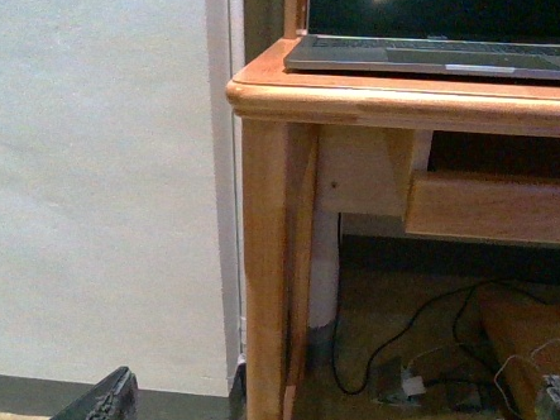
The gripper needs to line up with the desk leg near (268, 354); what side-to-side move does that take? No need to be exact.
Answer:
Left 3 centimetres.
If the end effector travels 63 centimetres straight along where it's pointed, does it stop short of the desk leg near (268, 354)? Return a boolean.
Answer:
False
